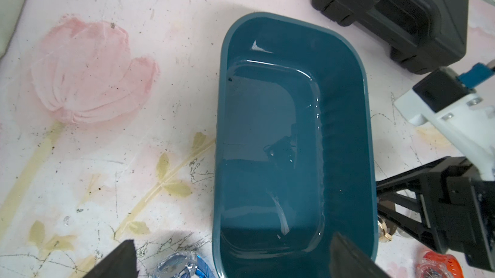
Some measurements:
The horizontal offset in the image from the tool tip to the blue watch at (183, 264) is 4.6 cm left.
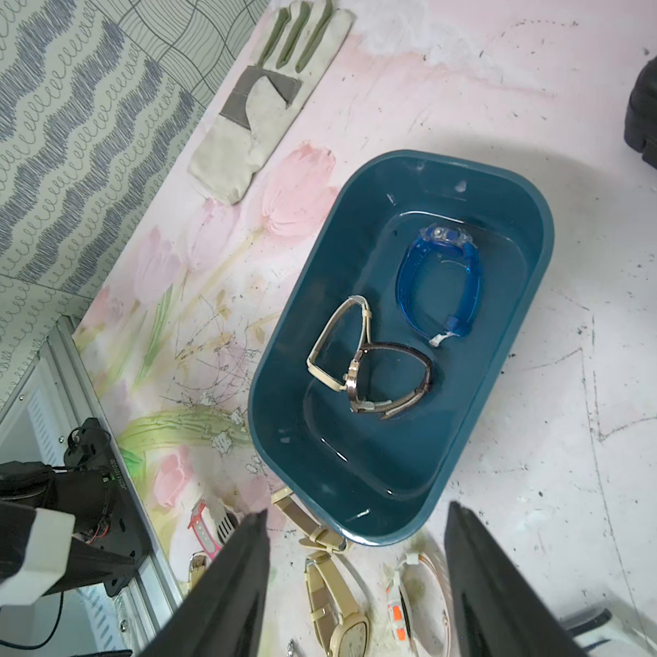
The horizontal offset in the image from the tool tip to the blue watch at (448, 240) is 6.8 cm right.
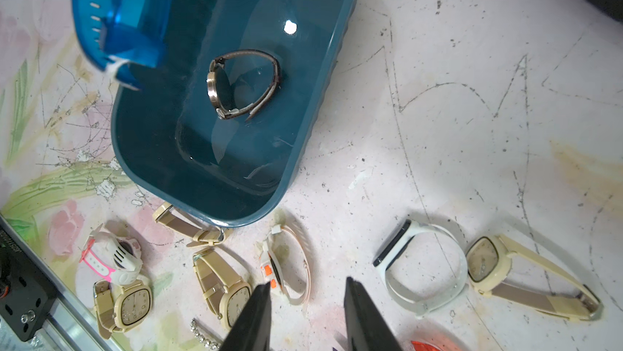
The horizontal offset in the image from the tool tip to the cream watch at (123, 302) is 18.3 cm left.
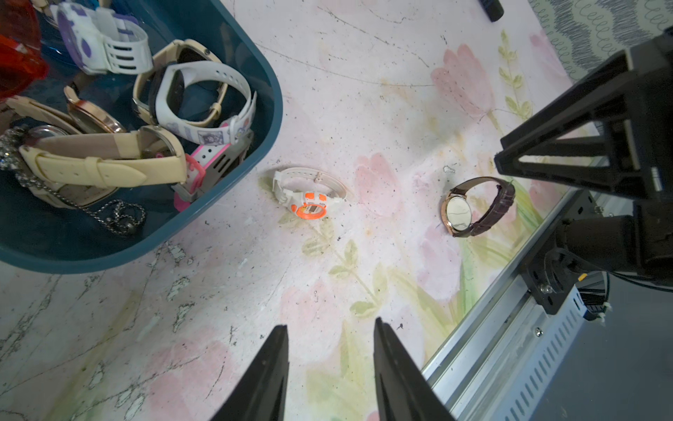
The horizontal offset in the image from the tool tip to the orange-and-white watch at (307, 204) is 2.0 cm left.
